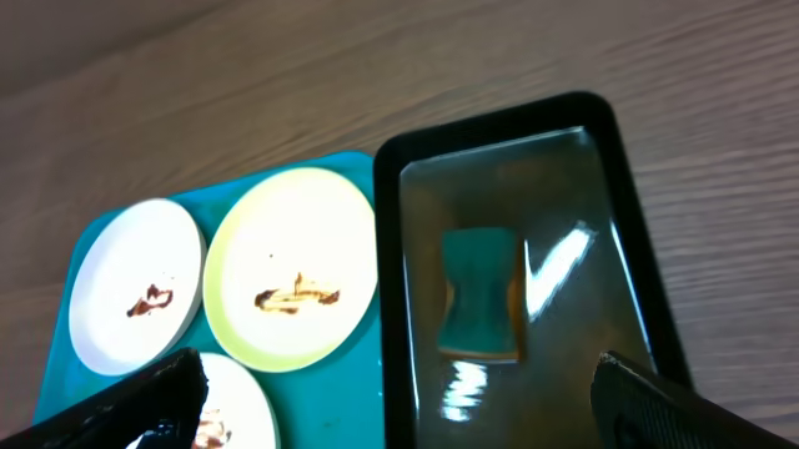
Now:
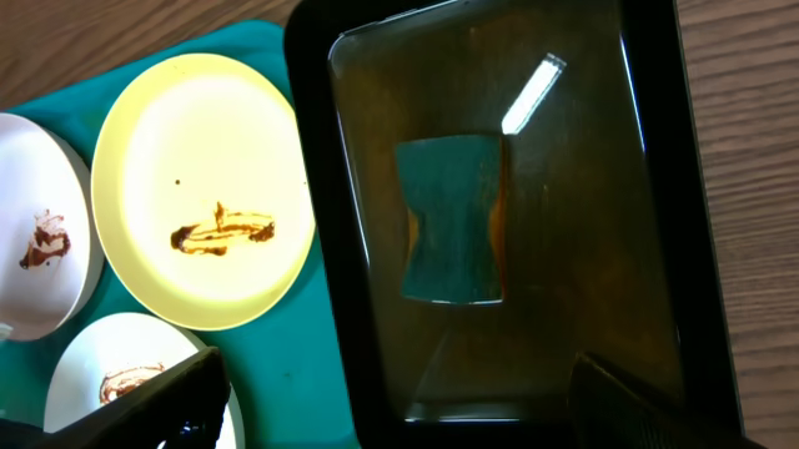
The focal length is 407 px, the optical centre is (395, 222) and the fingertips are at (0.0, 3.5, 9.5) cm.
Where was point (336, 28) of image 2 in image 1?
[408, 159]
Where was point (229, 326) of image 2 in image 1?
[287, 369]
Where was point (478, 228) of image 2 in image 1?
[499, 296]
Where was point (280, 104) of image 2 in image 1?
[362, 204]
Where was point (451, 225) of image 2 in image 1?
[479, 292]
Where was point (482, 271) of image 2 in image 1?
[501, 327]
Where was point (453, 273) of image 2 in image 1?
[478, 328]
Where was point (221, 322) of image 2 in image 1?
[282, 365]
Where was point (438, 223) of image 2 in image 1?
[469, 291]
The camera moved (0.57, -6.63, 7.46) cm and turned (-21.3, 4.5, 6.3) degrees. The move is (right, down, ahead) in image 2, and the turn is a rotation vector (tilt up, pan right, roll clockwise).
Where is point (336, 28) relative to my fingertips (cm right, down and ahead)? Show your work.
Match in image 1: (408, 159)
Lens distortion: small
With the camera's turn undone = (408, 159) rotated by (21.3, -4.5, -6.3) degrees = (358, -13)
Disparity in y = -13 − 28 = -41 px
Pixels from centre = -13 − 222 = -235 px
Depth = (focal length × move down − pixels from centre × move ahead) ÷ disparity = (407 × (-6.63) − (-235) × 7.46) ÷ (-41) = (-2698.41 − (-1753.1)) ÷ (-41) = -945.31 ÷ (-41) = 23.1 cm
Right of the camera = (x − centre x) × depth ÷ focal length = (336 − 395) × 23.1 ÷ 407 = -3.3 cm
Down from the camera = (y − centre y) × depth ÷ focal length = (28 − 222) × 23.1 ÷ 407 = -11.0 cm
From the fingertips = (right, down, depth) − fingertips = (-3.3, -11.0, 23.1) − (0.0, 3.5, 9.5) = (-3.3, -14.5, 13.6) cm
Between the fingers? no
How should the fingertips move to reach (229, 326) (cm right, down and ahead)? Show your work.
Match in image 1: (287, 369)
Lens distortion: small
With the camera's turn undone = (287, 369) rotated by (21.3, -4.5, -6.3) degrees = (268, 225)
Disparity in y = 225 − 326 = -101 px
Pixels from centre = 225 − 222 = 3 px
Depth = (focal length × move down − pixels from centre × move ahead) ÷ disparity = (407 × (-6.63) − 3 × 7.46) ÷ (-101) = (-2698.41 − 22.38) ÷ (-101) = -2720.79 ÷ (-101) = 26.9 cm
Right of the camera = (x − centre x) × depth ÷ focal length = (229 − 395) × 26.9 ÷ 407 = -11.0 cm
Down from the camera = (y − centre y) × depth ÷ focal length = (326 − 222) × 26.9 ÷ 407 = 6.9 cm
From the fingertips = (right, down, depth) − fingertips = (-11.0, 6.9, 26.9) − (0.0, 3.5, 9.5) = (-11.0, 3.4, 17.4) cm
Between the fingers? no
